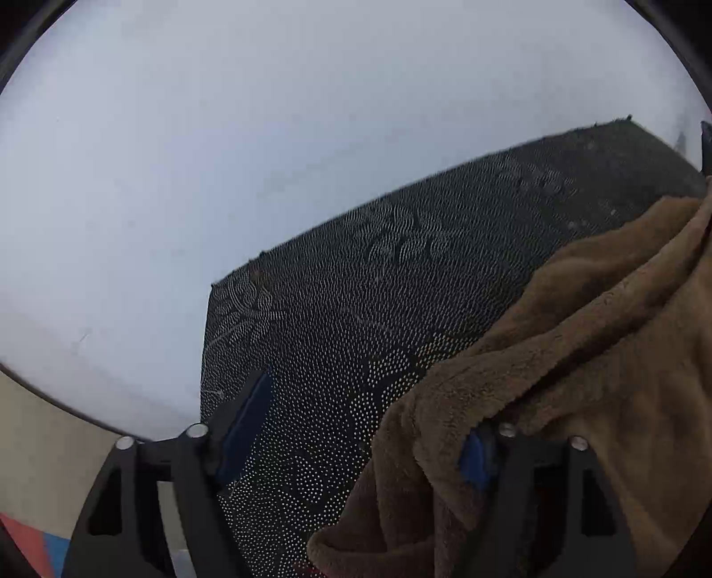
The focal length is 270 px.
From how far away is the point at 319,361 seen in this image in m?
0.175

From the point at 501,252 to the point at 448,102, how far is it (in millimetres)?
159

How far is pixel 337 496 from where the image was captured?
12.2 cm

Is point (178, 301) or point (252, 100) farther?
point (178, 301)

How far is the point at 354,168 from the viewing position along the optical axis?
0.771ft

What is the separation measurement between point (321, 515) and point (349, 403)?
0.070 metres

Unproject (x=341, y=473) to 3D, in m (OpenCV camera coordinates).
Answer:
(-0.005, 0.093, 0.130)

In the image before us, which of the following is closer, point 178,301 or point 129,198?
point 129,198

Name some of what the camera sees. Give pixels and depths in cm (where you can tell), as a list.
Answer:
- brown fleece garment [578, 347]
- white wall [222, 133]: 17.6 cm
- dark patterned table mat [378, 275]: 19.6 cm

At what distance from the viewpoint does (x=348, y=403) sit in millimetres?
153

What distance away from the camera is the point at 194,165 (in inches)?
7.36

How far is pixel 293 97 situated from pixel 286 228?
128mm

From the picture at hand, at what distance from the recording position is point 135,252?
22.1 cm

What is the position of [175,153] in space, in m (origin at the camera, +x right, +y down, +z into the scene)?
(-0.147, -0.126, 0.173)

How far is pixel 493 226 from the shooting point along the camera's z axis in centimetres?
18.2

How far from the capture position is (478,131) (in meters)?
0.225

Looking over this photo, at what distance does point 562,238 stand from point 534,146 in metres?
0.151
